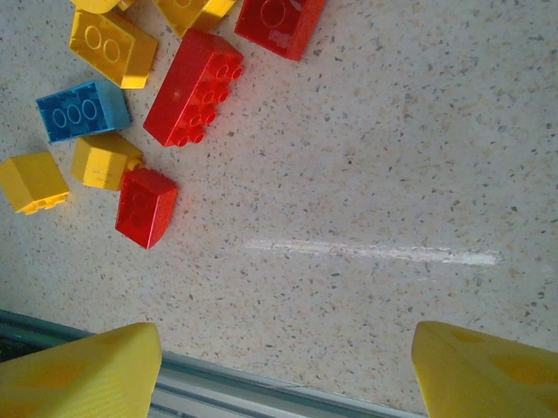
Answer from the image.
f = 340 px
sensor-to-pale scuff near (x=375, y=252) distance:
7.9in
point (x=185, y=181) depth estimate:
9.5in
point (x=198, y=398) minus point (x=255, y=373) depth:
1.7in
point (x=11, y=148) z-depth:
12.1in
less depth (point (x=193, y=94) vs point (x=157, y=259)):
point (x=193, y=94)
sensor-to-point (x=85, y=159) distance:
9.0in
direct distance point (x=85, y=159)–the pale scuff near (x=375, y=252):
7.8in
